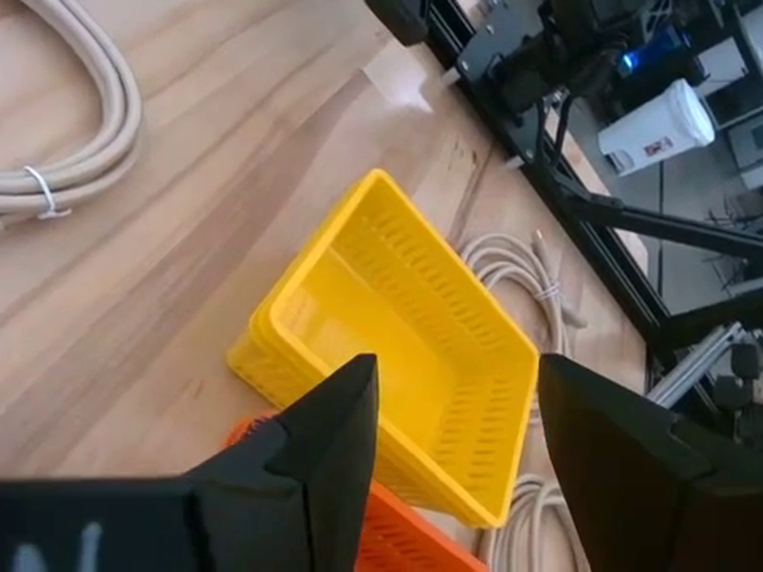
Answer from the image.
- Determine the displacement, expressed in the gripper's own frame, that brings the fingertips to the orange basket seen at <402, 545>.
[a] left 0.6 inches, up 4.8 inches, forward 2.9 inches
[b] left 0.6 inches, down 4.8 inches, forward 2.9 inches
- [b]
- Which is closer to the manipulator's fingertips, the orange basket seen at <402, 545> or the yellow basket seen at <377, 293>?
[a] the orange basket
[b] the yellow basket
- [a]
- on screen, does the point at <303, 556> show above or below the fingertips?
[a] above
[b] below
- [b]
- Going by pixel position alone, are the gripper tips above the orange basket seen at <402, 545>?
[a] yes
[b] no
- [a]
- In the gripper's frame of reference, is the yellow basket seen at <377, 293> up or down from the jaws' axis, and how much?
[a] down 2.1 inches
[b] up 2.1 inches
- [a]
